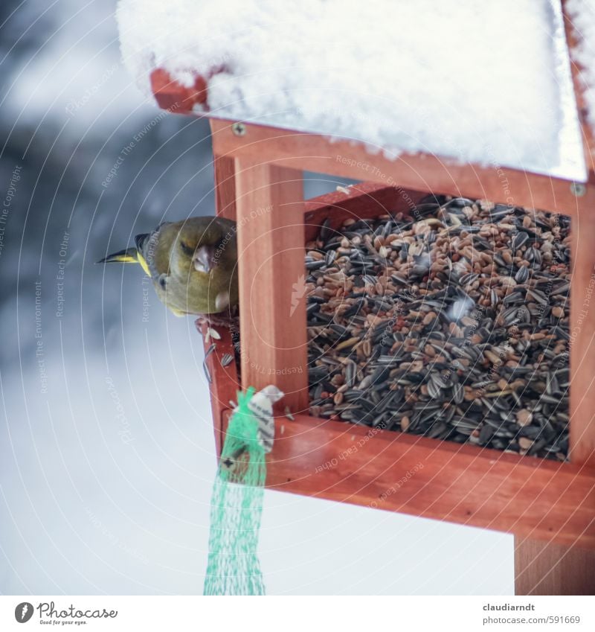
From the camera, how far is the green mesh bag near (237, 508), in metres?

Depth: 0.746 m.

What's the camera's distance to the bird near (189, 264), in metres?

0.780 m, roughly.

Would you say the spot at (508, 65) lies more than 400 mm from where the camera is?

Yes

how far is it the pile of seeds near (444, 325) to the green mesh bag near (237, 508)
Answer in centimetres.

It's about 14.9 cm.

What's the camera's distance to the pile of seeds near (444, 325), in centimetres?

Close to 76.3 cm.

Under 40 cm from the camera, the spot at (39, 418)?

No

